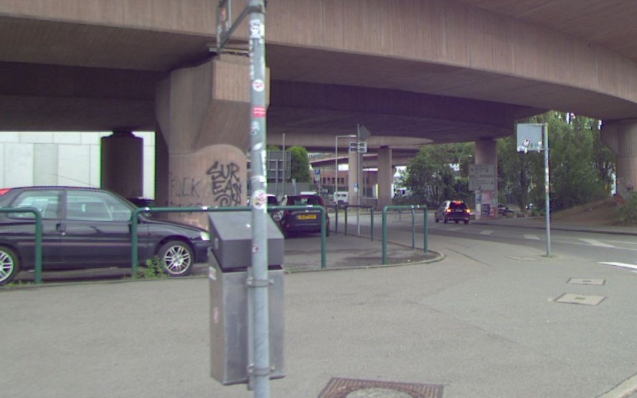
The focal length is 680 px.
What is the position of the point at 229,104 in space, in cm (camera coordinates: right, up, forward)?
(-210, 218, 1641)

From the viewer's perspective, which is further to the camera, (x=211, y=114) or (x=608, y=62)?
(x=608, y=62)

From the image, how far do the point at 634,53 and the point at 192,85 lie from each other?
23.8 m

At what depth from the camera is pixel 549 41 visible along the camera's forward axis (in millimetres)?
24777

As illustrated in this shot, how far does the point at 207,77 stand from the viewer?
16.4 meters

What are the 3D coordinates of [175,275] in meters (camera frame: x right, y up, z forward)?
(-2.13, -1.10, 10.53)

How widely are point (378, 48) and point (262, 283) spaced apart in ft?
36.7

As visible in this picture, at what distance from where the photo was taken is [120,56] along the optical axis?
17628 millimetres

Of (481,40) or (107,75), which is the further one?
(107,75)

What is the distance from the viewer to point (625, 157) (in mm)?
41429

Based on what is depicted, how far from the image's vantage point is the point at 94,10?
14632 millimetres

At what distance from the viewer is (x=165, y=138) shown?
1848 centimetres

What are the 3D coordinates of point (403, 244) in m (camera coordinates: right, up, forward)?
(2.26, -1.15, 17.86)

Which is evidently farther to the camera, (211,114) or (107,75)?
(107,75)

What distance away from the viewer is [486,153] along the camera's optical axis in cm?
5987

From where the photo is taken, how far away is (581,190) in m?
59.4

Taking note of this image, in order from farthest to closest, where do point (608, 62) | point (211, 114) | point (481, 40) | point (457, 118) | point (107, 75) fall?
point (457, 118)
point (608, 62)
point (107, 75)
point (481, 40)
point (211, 114)

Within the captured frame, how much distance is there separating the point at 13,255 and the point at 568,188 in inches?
2264

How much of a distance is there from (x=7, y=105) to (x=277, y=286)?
68.4ft

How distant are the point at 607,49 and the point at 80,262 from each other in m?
26.0

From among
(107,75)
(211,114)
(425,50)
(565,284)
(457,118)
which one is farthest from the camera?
(457,118)

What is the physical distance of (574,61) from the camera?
26278mm

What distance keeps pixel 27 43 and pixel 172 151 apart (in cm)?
396
